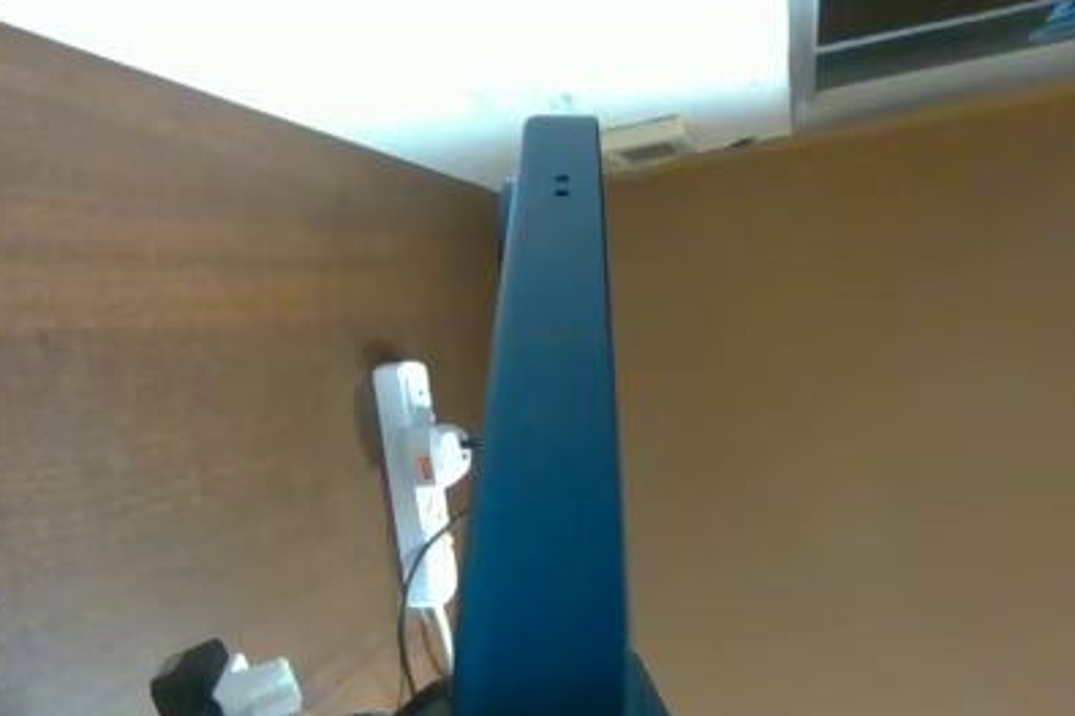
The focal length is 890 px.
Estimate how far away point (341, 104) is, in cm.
63.3
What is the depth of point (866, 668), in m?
1.033
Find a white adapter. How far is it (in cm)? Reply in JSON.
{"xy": [428, 453], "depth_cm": 71.3}
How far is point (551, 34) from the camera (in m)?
0.552
